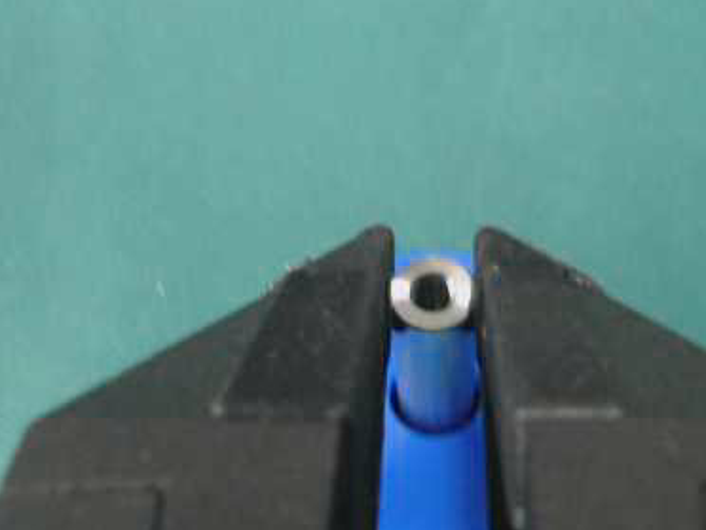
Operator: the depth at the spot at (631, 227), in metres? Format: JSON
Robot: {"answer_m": 0.245}
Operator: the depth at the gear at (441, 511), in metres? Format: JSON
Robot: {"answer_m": 0.171}
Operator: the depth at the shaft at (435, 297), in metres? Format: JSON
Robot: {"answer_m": 0.145}
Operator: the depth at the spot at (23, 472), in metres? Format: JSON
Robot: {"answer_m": 0.089}
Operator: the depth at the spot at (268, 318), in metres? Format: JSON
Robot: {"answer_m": 0.119}
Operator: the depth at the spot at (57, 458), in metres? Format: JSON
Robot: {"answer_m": 0.090}
